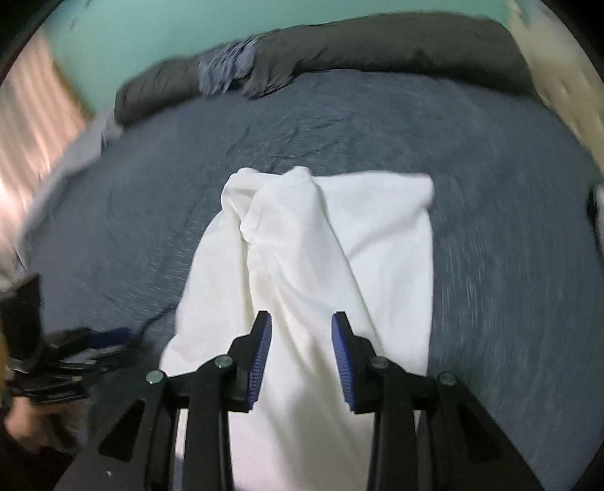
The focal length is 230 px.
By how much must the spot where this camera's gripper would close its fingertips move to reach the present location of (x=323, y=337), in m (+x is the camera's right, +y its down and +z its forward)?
(0.014, 0.025, 0.046)

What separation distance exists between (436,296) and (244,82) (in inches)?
32.88

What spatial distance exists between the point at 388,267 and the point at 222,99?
0.740 m

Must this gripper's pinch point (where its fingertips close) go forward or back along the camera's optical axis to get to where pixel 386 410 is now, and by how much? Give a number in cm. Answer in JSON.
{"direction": "back", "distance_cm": 7.3}

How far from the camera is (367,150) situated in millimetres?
329

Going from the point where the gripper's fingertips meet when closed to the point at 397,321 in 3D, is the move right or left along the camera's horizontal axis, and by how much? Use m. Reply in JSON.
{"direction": "right", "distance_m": 0.081}

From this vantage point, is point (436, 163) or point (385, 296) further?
point (436, 163)

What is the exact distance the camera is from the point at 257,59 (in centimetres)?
56.5

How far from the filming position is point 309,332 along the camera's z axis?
0.180 m

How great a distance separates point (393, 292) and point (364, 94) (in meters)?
0.488

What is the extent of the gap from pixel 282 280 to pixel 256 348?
11.0 centimetres

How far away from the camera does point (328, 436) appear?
138mm

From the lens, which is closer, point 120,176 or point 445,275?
point 445,275

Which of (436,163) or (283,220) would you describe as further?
(436,163)

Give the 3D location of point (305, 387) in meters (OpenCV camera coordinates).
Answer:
(0.002, 0.098, 0.160)

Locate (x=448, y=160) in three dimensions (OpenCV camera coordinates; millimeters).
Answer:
(222, -151, 289)

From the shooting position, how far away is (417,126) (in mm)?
347

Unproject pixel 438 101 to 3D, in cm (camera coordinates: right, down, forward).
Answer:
(31.9, -37.3, 39.5)

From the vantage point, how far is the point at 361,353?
0.290ft

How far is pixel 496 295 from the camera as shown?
0.595 ft

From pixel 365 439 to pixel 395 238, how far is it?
19.1 centimetres

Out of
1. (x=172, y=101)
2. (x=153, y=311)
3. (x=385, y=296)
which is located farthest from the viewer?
(x=172, y=101)

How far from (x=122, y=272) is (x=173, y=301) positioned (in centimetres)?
14.9

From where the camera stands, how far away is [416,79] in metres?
0.476

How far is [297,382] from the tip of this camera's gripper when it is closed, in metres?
0.068

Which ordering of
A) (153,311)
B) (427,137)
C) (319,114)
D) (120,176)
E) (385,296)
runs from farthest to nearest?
1. (120,176)
2. (319,114)
3. (427,137)
4. (153,311)
5. (385,296)

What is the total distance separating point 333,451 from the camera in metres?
0.130
